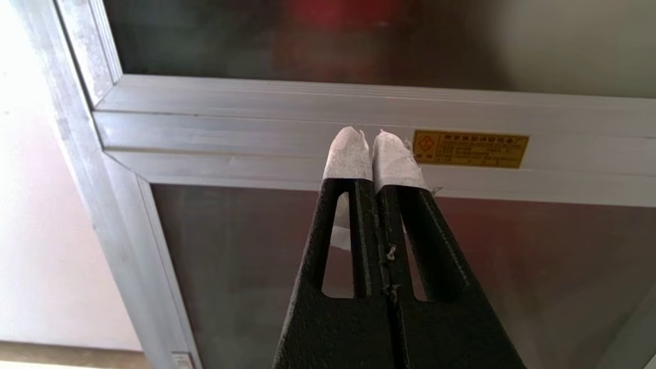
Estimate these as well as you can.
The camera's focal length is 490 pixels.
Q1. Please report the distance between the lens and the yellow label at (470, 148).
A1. 39.9 cm

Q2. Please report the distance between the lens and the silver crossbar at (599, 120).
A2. 37.9 cm

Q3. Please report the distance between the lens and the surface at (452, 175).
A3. 41.7 cm

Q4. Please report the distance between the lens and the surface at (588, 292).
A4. 51.3 cm

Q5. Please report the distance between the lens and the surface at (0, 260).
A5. 89.6 cm

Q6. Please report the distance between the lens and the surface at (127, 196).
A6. 46.4 cm

